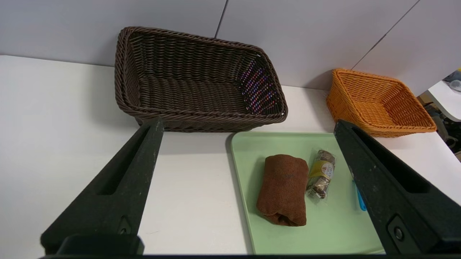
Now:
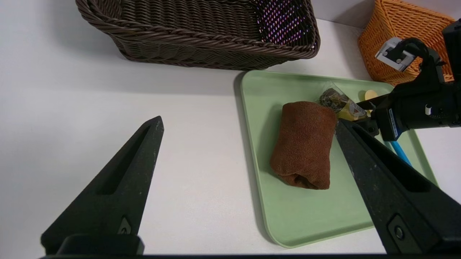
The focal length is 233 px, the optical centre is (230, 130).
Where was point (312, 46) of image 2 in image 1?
[282, 113]
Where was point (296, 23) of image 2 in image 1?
[270, 96]
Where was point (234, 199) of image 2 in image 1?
[229, 237]
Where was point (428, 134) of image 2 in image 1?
hidden
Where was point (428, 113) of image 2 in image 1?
hidden
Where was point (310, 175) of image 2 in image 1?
[288, 213]
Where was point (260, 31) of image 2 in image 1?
[245, 100]
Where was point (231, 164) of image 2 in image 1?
[226, 208]
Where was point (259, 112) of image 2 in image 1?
[247, 165]
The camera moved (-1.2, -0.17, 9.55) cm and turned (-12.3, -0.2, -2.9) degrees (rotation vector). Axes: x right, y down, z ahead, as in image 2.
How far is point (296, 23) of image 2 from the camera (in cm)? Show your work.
Same point in image 1: (270, 96)
Lens distortion: small
Without the rotation = (270, 96) rotated by (12.3, 0.2, 2.9) degrees = (276, 45)
Disparity in y = 45 − 23 = 22 px
Pixels from centre = 45 − 130 = -85 px
Depth = (focal length × move down − pixels from centre × move ahead) ÷ disparity = (233 × (-0.17) − (-85) × 9.55) ÷ 22 = (-39.61 − (-811.75)) ÷ 22 = 772.14 ÷ 22 = 35.1 cm
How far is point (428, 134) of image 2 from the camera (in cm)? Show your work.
Same point in image 1: hidden, so can't triangulate
Depth ≈ 51.1 cm
